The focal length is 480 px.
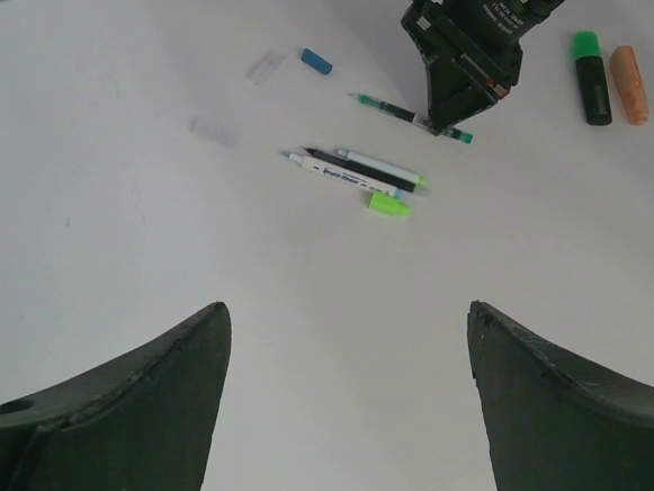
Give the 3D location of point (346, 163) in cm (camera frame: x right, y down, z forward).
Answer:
(1.8, -7.4, 44.1)

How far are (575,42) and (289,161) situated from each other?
32.8 centimetres

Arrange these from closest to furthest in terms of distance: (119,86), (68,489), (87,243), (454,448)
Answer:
1. (68,489)
2. (454,448)
3. (87,243)
4. (119,86)

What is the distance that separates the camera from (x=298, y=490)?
1.148 ft

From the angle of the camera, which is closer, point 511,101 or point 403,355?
point 403,355

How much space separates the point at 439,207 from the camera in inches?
16.97

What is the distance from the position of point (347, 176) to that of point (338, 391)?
0.610 feet

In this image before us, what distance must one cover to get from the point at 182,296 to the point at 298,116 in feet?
0.641

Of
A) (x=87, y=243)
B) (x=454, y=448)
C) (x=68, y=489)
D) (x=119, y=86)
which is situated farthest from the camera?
(x=119, y=86)

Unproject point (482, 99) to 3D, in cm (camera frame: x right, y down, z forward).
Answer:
(12.8, -12.0, 39.1)

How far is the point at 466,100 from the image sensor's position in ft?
1.316

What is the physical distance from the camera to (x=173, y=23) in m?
0.489

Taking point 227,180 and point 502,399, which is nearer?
point 502,399

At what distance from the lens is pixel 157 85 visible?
0.464m

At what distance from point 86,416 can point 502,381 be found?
8.7 centimetres

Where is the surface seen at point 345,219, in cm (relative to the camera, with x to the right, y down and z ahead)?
(1.6, -2.3, 42.4)

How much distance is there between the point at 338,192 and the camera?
1.420ft

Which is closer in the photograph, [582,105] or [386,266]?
[386,266]

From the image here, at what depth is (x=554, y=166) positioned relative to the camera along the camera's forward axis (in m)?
0.451

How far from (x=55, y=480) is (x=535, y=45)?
0.560 meters

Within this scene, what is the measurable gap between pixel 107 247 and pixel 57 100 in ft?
0.507

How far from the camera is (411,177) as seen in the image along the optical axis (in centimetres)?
43.8

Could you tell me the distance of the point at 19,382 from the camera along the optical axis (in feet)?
1.213
